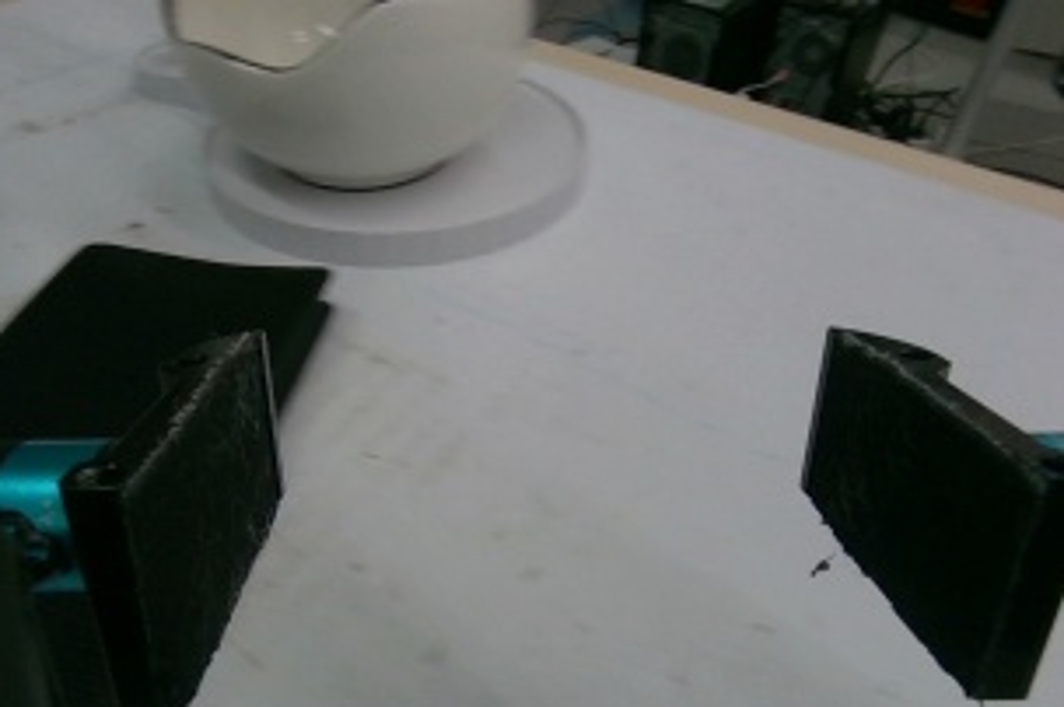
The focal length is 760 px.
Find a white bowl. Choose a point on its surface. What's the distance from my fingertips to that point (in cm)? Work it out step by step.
Where the fingertips would meet: pixel (542, 463), depth ≈ 11.2 cm
White bowl: pixel (355, 89), depth ≈ 24.7 cm
Ahead = object depth − fingertip depth = 24.7 − 11.2 = 13.5 cm
Right of the fingertips ≈ -5.0 cm
Down from the fingertips ≈ -11.4 cm
Total distance = √(ahead² + right² + down²) = √(13.5² + (-5.0)² + (-11.4)²) = 18.4 cm
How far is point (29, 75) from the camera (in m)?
0.415
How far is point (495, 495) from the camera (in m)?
0.212
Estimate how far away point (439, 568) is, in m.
0.195
